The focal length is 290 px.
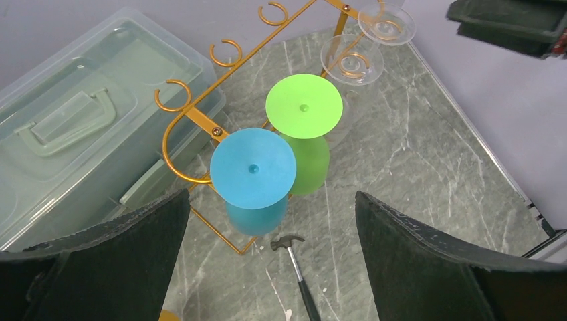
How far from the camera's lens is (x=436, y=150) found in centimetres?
68.6

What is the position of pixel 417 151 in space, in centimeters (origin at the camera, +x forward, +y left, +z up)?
(67.8, -31.8, 2.6)

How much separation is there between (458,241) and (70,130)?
451 millimetres

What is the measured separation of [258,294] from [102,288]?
49.4 cm

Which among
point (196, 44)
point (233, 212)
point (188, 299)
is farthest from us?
point (196, 44)

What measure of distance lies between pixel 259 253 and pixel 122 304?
0.483 meters

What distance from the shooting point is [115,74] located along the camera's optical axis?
1.375 feet

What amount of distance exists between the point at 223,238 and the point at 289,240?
0.126 m

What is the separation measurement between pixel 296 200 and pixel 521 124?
55.1 cm

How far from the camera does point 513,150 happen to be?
696mm

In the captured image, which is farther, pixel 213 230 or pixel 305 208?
pixel 305 208

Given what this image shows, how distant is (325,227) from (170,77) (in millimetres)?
395

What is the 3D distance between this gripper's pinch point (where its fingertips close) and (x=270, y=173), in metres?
0.104

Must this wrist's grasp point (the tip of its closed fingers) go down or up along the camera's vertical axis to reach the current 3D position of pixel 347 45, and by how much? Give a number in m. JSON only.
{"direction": "up", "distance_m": 0.147}

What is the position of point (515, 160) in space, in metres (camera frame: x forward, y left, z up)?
(0.701, -0.573, 0.004)

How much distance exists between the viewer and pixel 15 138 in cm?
36.7

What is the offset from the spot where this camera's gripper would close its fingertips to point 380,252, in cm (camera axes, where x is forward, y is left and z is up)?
(-4.0, -4.3, -1.7)

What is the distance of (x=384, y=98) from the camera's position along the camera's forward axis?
2.373ft

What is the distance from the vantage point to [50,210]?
35.0 centimetres

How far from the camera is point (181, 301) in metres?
0.509

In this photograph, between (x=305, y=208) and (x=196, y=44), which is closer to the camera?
(x=305, y=208)

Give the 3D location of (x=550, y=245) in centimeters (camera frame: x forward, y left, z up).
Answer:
(63.1, -59.1, -18.4)

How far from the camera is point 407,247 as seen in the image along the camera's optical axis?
86 millimetres

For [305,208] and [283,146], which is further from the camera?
[305,208]

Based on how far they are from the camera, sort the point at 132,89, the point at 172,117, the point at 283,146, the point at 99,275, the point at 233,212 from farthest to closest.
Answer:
the point at 172,117, the point at 132,89, the point at 233,212, the point at 283,146, the point at 99,275

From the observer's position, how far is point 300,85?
29.1cm

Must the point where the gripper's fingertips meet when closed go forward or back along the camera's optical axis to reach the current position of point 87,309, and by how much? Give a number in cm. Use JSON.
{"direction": "back", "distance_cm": 7.5}
